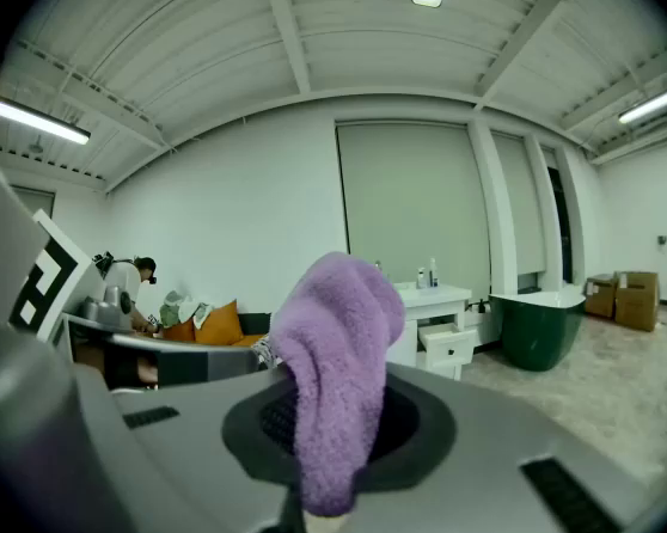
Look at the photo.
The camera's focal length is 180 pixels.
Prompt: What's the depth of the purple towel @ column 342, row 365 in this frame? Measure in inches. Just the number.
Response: 2.9

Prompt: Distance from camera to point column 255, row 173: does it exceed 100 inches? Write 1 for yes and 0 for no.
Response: 0

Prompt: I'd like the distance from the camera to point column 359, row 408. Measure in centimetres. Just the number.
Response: 7.0

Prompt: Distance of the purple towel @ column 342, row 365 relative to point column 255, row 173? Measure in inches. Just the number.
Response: 75.4

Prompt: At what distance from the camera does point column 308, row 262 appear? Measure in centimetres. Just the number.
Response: 153.4

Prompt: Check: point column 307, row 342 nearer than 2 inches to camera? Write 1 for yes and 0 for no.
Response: 0

